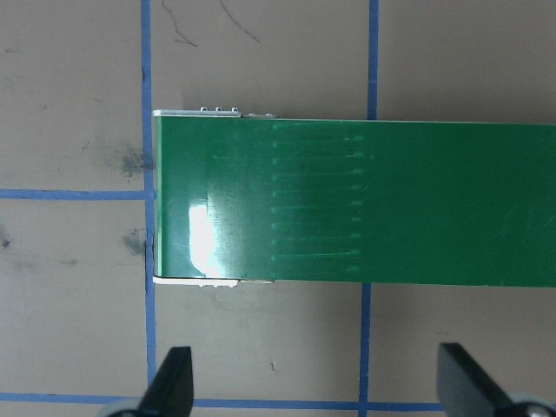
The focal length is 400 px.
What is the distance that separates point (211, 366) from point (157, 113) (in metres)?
0.284

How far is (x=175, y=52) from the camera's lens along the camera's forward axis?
432 millimetres

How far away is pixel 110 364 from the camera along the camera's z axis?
46.0 centimetres

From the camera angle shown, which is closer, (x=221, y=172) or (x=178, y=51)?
(x=221, y=172)

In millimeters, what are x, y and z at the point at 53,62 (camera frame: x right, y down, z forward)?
(-250, -156, 435)

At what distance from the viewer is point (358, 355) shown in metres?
0.453

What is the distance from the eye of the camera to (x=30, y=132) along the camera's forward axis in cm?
44.1

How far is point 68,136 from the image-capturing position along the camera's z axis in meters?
0.441

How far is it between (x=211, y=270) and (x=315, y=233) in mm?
104

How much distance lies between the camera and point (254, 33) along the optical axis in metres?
0.429

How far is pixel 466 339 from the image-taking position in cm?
44.9

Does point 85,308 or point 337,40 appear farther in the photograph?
point 85,308

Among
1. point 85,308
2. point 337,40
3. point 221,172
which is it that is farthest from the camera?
point 85,308

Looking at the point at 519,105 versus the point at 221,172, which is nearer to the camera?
the point at 221,172

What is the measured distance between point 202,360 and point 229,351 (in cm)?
3.3

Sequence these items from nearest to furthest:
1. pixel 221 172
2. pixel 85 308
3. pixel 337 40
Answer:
pixel 221 172 → pixel 337 40 → pixel 85 308

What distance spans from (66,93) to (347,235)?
13.34 inches

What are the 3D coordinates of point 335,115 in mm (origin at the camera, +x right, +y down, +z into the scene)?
(57, -98, 433)

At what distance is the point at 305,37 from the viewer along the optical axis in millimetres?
428

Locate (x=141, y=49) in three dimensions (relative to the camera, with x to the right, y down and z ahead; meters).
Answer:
(-0.153, -0.168, 0.432)

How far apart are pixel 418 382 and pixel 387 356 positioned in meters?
0.047

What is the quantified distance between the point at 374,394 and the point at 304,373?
84 mm

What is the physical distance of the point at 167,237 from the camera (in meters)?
0.377
